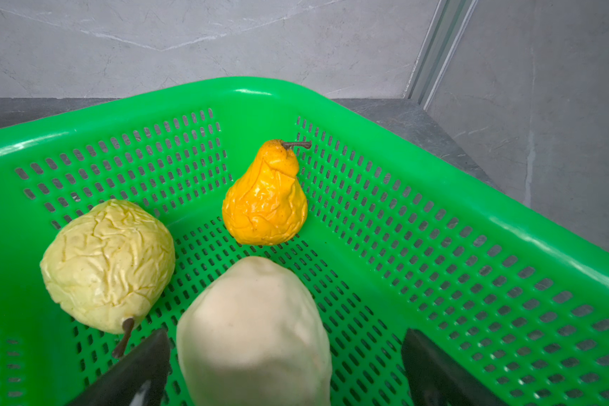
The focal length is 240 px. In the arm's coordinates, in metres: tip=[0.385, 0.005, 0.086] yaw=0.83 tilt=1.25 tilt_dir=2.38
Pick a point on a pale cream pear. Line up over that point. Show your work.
Pale cream pear: at (254, 329)
Spot straight below the gripper: (291, 345)
Offset right in the picture ≈ -0.015 m
Offset up in the picture ≈ 0.004 m
Picture right, in the arm's axes = (cos(yaw), sin(yaw)) = (cos(0.83), sin(0.83)) = (0.675, 0.738)
Picture up, in the arm's axes = (-sin(yaw), cos(yaw)) = (-0.738, 0.675)
Move = offset right × picture right + offset up × picture up = -0.015 × (0.675, 0.738) + 0.004 × (-0.738, 0.675) = (-0.013, -0.008) m
New position = tip + move = (0.385, 0.005) + (-0.013, -0.008) = (0.372, -0.003) m
Length of the move = √((-0.013)² + (-0.008)²) = 0.015 m
Lined up already (within 0.02 m)? 0.015 < 0.02, so yes
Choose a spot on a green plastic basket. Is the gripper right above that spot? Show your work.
Green plastic basket: at (442, 248)
Spot straight below the gripper: (291, 345)
Offset right in the picture ≈ 0.089 m
Offset up in the picture ≈ 0.051 m
Picture right, in the arm's axes = (cos(yaw), sin(yaw)) = (cos(0.83), sin(0.83)) = (0.675, 0.738)
Picture up, in the arm's axes = (-sin(yaw), cos(yaw)) = (-0.738, 0.675)
Move = offset right × picture right + offset up × picture up = 0.089 × (0.675, 0.738) + 0.051 × (-0.738, 0.675) = (0.022, 0.100) m
New position = tip + move = (0.385, 0.005) + (0.022, 0.100) = (0.407, 0.105) m
Length of the move = √(0.022² + 0.100²) = 0.102 m
Lined up (within 0.02 m)? 0.102 ≥ 0.02, so no
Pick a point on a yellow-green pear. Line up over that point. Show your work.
Yellow-green pear: at (109, 264)
Spot straight below the gripper: (291, 345)
Offset right in the picture ≈ -0.096 m
Offset up in the picture ≈ 0.035 m
Picture right, in the arm's axes = (cos(yaw), sin(yaw)) = (cos(0.83), sin(0.83)) = (0.675, 0.738)
Picture up, in the arm's axes = (-sin(yaw), cos(yaw)) = (-0.738, 0.675)
Move = offset right × picture right + offset up × picture up = -0.096 × (0.675, 0.738) + 0.035 × (-0.738, 0.675) = (-0.091, -0.047) m
New position = tip + move = (0.385, 0.005) + (-0.091, -0.047) = (0.294, -0.042) m
Length of the move = √((-0.091)² + (-0.047)²) = 0.102 m
Lined up already (within 0.02 m)? 0.102 ≥ 0.02, so no
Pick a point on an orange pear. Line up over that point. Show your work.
Orange pear: at (265, 207)
Spot straight below the gripper: (291, 345)
Offset right in the picture ≈ -0.019 m
Offset up in the picture ≈ 0.087 m
Picture right, in the arm's axes = (cos(yaw), sin(yaw)) = (cos(0.83), sin(0.83)) = (0.675, 0.738)
Picture up, in the arm's axes = (-sin(yaw), cos(yaw)) = (-0.738, 0.675)
Move = offset right × picture right + offset up × picture up = -0.019 × (0.675, 0.738) + 0.087 × (-0.738, 0.675) = (-0.077, 0.045) m
New position = tip + move = (0.385, 0.005) + (-0.077, 0.045) = (0.308, 0.050) m
Length of the move = √((-0.077)² + 0.045²) = 0.089 m
Lined up already (within 0.02 m)? 0.089 ≥ 0.02, so no
